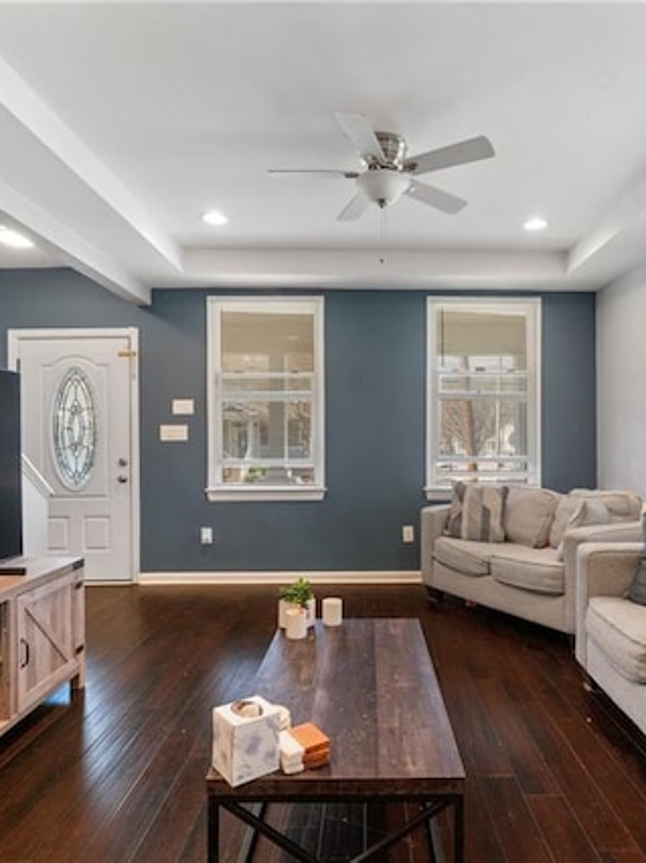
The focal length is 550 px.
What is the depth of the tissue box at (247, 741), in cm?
130.3
